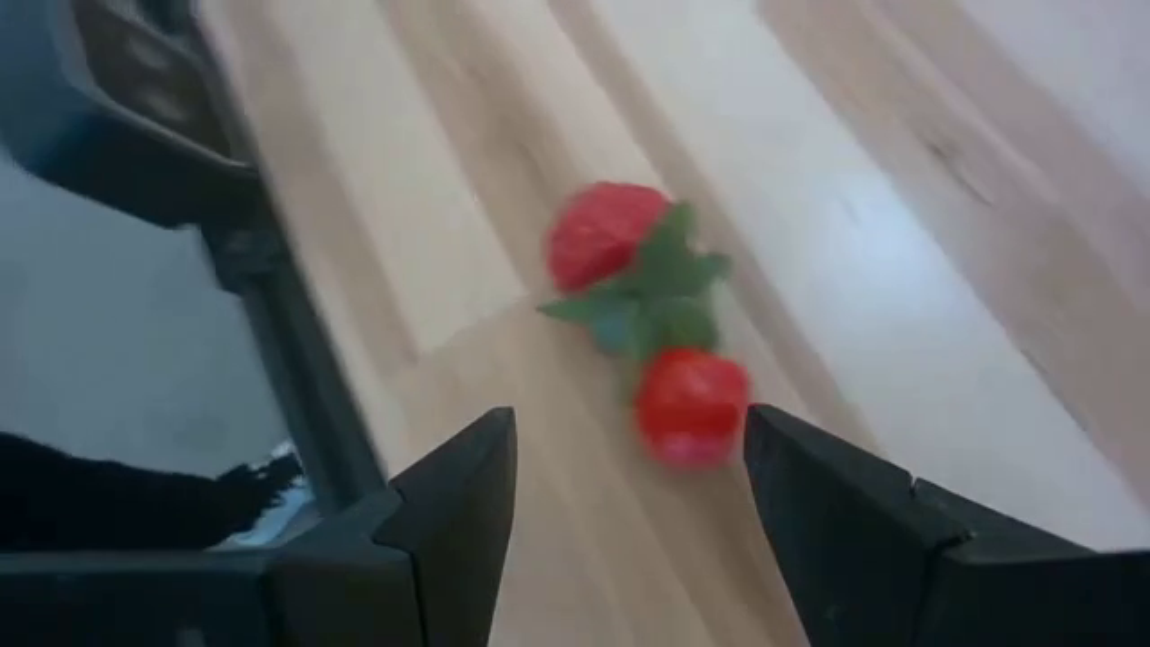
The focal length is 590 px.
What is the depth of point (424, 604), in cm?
6.1
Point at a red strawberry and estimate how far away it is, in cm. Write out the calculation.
Position in the image: (608, 216)
Edges: (560, 287), (630, 185)
Span in the image = sqrt((630 - 560)**2 + (287 - 185)**2) = 124 px
Actual span ~ 2.5 cm
Distance = focal length * actual span / span in the image = 590 * 2.5 / 124 = 11.9 cm
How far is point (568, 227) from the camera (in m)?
0.120
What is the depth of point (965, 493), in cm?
12.0
